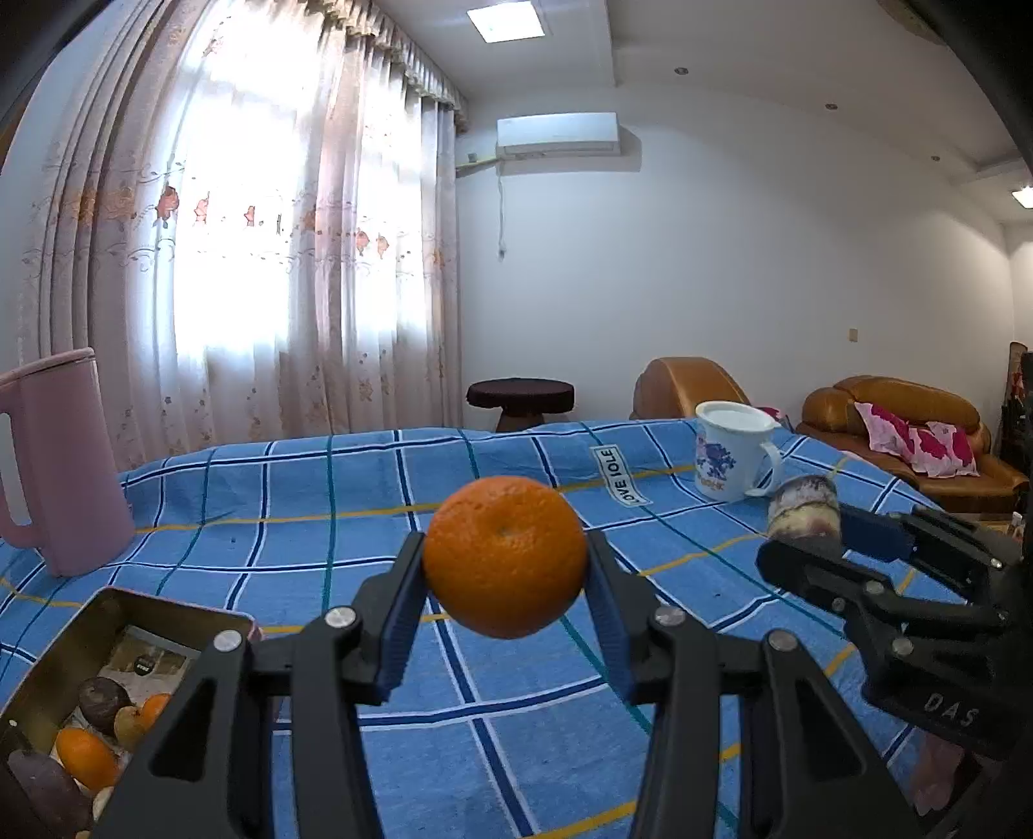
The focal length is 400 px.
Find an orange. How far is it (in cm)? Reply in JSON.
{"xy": [503, 546], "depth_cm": 9.4}
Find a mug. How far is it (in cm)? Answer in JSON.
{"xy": [733, 435], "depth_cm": 36.9}
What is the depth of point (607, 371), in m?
2.46
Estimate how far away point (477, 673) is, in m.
0.20
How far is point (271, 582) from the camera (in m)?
0.26
